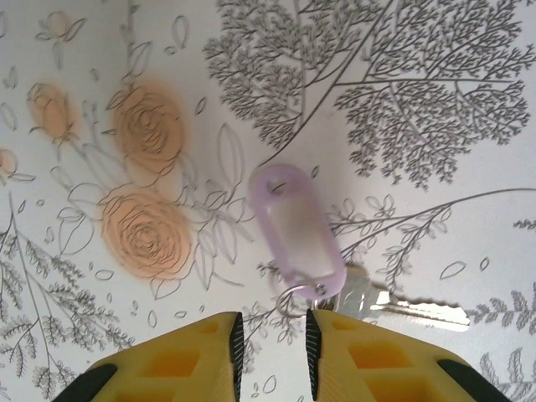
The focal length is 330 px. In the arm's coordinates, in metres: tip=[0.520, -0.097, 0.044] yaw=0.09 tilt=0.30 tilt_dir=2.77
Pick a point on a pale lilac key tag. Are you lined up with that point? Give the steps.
Pale lilac key tag: pixel (289, 213)
Going straight down, the gripper lands at: (292, 277)
Gap right in the picture ~ -0.001 m
Gap up in the picture ~ 0.025 m
Picture right, in the arm's axes = (cos(yaw), sin(yaw)) = (cos(0.09), sin(0.09)) = (0.996, 0.090)
Picture up, in the arm's axes = (-sin(yaw), cos(yaw)) = (-0.090, 0.996)
Move = gap right * picture right + gap up * picture up = -0.001 * (0.996, 0.090) + 0.025 * (-0.090, 0.996) = (-0.003, 0.025) m
New position = tip + move = (0.520, -0.097) + (-0.003, 0.025) = (0.517, -0.072) m
Length of the move = sqrt((-0.003)**2 + 0.025**2) = 0.025 m
Lined up (within 0.02 m)? 0.025 >= 0.02, so no
